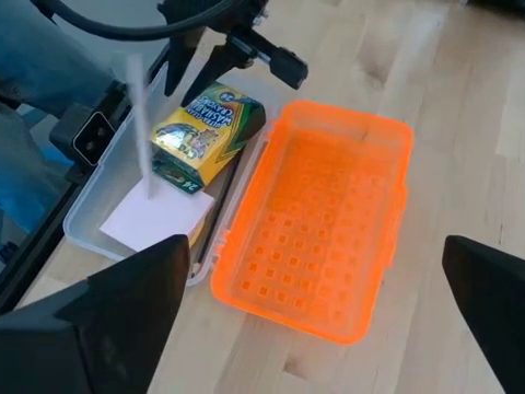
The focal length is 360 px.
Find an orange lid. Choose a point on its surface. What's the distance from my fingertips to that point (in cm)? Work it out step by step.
Where the fingertips would meet: at (317, 258), depth ≈ 10.9 cm
Orange lid: at (308, 250), depth ≈ 33.8 cm
Forward = object depth - fingertip depth = 33.8 - 10.9 = 22.9 cm
Right of the fingertips ≈ 1.4 cm
Down from the fingertips ≈ 3.1 cm
Straight-line distance = √(forward² + right² + down²) = √(22.9² + 1.4² + 3.1²) = 23.2 cm
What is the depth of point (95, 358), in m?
0.066
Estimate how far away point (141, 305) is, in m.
0.082
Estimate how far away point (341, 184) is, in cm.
36.8
